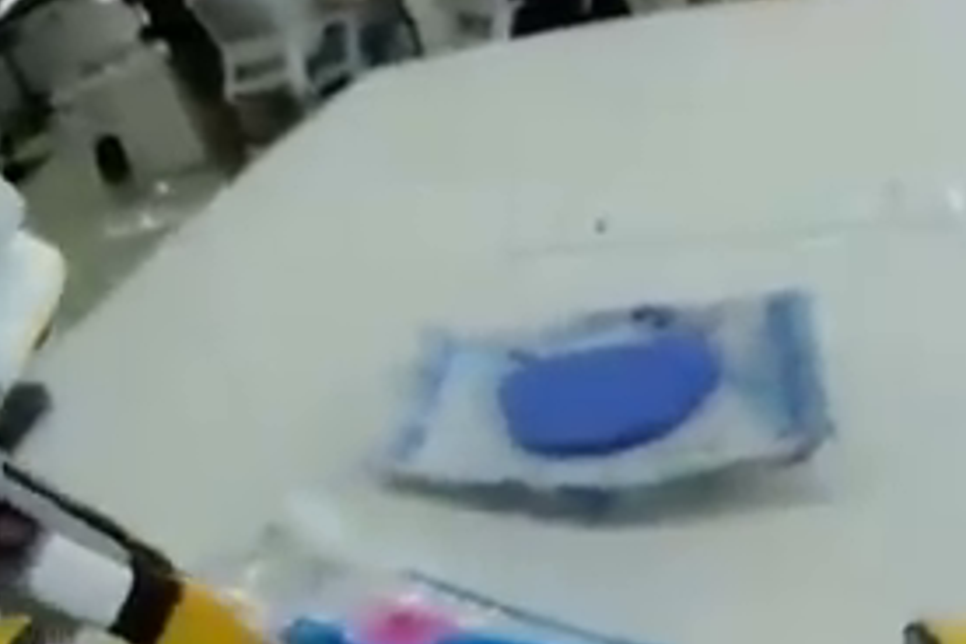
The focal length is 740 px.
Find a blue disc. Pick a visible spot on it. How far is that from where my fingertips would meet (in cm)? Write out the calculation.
Where the fingertips would meet: at (528, 615), depth ≈ 12.8 cm
Blue disc: at (610, 397), depth ≈ 32.8 cm
Forward = object depth − fingertip depth = 32.8 − 12.8 = 20.0 cm
Right of the fingertips ≈ 5.3 cm
Down from the fingertips ≈ -1.7 cm
Distance = √(forward² + right² + down²) = √(20.0² + 5.3² + (-1.7)²) = 20.8 cm
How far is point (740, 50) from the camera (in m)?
0.709
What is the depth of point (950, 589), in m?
0.204
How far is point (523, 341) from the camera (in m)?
0.392
